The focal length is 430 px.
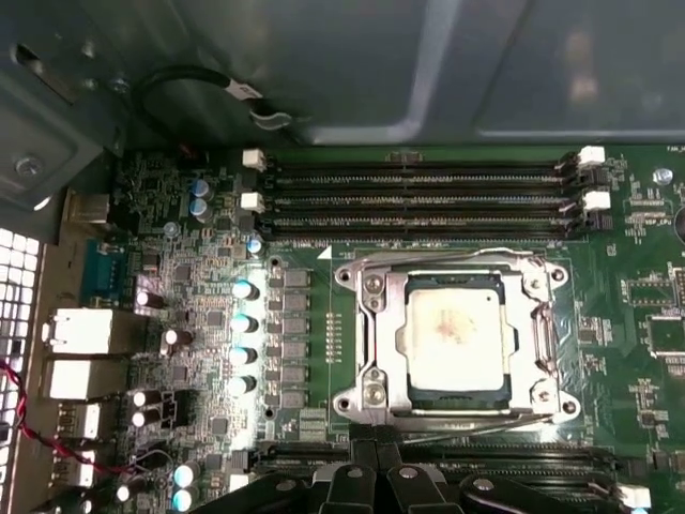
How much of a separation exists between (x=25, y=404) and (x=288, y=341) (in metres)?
0.098

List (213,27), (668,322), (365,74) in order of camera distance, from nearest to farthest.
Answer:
(213,27) → (365,74) → (668,322)

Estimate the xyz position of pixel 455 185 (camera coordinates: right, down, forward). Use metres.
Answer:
(0.052, -0.035, 0.194)

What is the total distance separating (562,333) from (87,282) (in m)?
0.209

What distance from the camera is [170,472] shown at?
0.587 ft

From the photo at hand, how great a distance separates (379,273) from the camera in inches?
7.36

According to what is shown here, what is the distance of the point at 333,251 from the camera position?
0.637 ft

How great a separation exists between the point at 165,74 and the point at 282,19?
4.7cm

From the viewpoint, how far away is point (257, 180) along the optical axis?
185 mm

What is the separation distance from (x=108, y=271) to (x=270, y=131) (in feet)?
0.318

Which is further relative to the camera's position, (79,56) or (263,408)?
(263,408)

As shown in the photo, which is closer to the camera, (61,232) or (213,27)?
(213,27)

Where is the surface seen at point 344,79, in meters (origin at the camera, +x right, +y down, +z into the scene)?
(0.001, -0.070, 0.162)

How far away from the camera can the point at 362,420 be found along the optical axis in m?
0.178

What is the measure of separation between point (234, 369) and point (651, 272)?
18.9 centimetres

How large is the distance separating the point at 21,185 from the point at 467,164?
174mm

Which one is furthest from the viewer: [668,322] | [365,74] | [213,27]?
[668,322]

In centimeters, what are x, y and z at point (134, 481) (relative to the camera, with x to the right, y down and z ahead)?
(-8.5, 9.0, 17.4)

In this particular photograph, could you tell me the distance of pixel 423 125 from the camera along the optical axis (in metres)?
0.190

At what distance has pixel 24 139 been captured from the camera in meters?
0.129

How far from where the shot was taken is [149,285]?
19.5 centimetres

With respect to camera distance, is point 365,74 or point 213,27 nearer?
point 213,27

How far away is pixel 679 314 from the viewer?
18.2 centimetres
